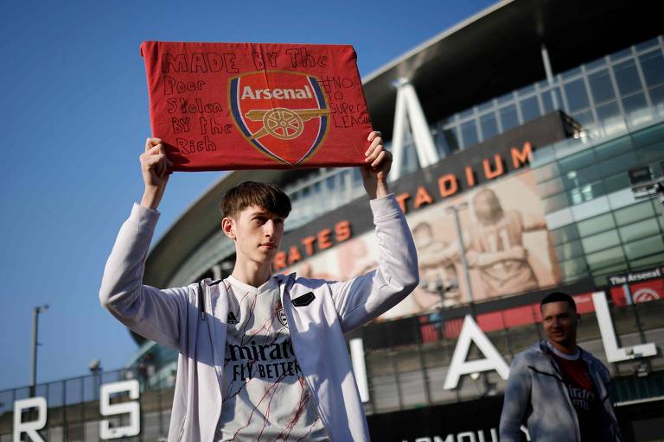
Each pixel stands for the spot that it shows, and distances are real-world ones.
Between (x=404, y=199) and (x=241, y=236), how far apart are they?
3101 cm

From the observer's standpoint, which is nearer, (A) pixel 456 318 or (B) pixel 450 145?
(A) pixel 456 318

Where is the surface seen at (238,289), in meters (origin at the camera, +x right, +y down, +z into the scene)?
(-0.43, 0.32, 2.88)

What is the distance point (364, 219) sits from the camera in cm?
3609

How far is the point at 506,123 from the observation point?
33.2 metres

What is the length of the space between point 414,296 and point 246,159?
29.0 m

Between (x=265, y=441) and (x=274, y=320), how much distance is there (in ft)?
1.79

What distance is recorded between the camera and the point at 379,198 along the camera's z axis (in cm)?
291

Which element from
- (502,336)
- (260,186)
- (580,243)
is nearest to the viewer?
(260,186)

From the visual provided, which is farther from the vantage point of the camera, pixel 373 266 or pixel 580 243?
pixel 373 266

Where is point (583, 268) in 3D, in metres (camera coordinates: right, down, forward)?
(10.62, 2.03, 26.33)

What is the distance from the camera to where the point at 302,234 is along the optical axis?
39.7m

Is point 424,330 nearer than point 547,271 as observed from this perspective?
Yes

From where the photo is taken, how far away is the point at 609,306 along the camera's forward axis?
1298 centimetres

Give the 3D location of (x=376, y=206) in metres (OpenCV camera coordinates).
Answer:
(0.21, -0.07, 2.88)

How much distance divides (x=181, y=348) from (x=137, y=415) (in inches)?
555

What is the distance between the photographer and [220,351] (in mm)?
2619

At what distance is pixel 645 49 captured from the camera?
102ft

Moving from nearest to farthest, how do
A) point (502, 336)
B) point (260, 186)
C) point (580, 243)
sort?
point (260, 186) < point (502, 336) < point (580, 243)

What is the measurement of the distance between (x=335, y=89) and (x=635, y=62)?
32175 millimetres

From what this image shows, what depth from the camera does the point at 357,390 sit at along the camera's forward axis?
2660 mm

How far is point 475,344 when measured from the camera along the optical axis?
536 inches

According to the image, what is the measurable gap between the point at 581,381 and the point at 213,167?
338 cm
